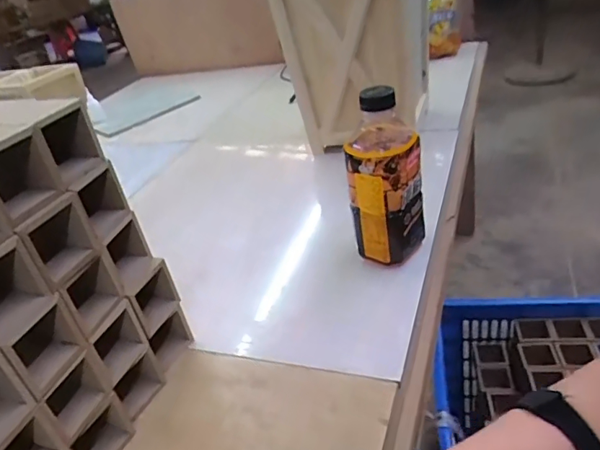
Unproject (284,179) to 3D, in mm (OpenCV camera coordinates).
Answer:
(-27, -80, 856)

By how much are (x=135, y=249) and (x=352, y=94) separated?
1.661 ft

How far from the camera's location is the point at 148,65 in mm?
1714

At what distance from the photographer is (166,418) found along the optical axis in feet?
1.618

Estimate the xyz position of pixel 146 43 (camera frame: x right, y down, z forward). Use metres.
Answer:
(-0.524, -0.617, 1.660)

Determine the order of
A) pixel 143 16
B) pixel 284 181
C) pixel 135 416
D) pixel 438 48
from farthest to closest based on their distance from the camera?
pixel 143 16, pixel 438 48, pixel 284 181, pixel 135 416

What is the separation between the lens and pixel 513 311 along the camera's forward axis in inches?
37.70

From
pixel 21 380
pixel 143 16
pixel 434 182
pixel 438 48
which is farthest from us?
pixel 143 16

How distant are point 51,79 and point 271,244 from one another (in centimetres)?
124.0

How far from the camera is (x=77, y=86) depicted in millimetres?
1609

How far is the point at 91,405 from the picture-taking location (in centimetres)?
44.0

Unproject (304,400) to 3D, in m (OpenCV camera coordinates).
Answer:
(0.005, 0.173, 0.481)

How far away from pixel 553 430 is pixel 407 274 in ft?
1.071

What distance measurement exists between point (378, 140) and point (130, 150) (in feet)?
2.635

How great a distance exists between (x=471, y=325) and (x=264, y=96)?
0.743 m

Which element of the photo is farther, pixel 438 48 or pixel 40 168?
pixel 438 48

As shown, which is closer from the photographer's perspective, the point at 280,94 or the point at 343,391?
the point at 343,391

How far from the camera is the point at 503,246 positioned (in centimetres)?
167.1

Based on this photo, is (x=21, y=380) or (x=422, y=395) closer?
(x=21, y=380)

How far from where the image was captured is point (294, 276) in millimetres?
647

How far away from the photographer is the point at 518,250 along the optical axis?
1.652 m

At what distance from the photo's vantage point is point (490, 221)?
1.676 m

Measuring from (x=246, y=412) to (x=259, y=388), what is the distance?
1.11 inches
